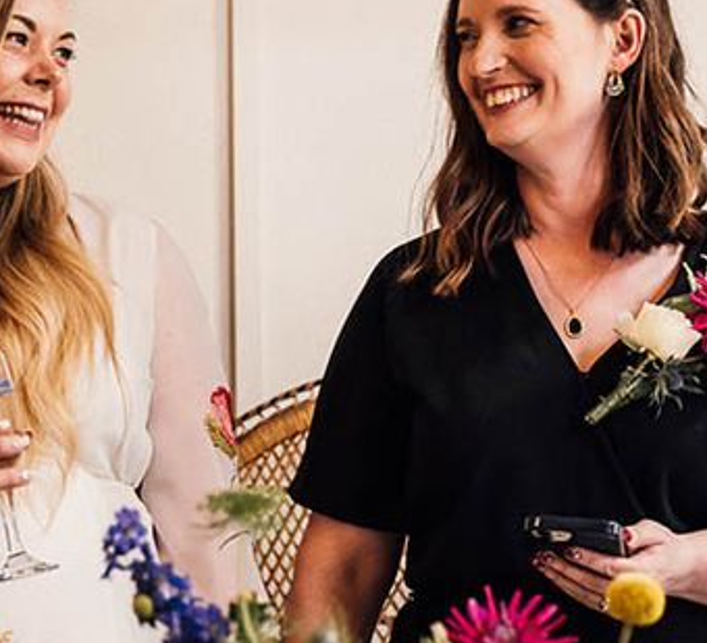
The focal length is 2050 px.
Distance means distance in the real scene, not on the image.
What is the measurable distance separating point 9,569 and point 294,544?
117 centimetres

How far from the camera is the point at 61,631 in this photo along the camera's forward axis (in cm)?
206

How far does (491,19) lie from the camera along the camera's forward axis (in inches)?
85.4

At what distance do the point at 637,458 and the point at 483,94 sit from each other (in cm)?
42

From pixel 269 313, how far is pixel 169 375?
2.99ft

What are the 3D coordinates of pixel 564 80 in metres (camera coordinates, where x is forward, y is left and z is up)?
(2.14, -0.22, 0.25)

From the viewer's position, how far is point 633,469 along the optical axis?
2.02 meters

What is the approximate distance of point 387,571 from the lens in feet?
7.11

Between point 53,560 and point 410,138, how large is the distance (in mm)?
1426

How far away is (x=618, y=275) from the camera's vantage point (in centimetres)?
215

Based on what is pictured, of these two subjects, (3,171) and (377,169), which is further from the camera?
(377,169)

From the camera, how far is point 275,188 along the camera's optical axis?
3251mm

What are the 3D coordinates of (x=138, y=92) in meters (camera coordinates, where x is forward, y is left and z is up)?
(3.20, 0.34, 0.36)

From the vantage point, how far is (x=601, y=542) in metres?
1.83

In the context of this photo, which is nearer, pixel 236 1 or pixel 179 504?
pixel 179 504

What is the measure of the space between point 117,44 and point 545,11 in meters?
1.20

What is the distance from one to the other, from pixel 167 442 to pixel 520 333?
45 centimetres

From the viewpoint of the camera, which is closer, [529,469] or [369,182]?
[529,469]

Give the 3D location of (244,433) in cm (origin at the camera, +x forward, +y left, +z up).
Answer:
(300, 16, -16)

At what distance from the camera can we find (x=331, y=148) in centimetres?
329

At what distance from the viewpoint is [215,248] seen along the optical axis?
3215mm
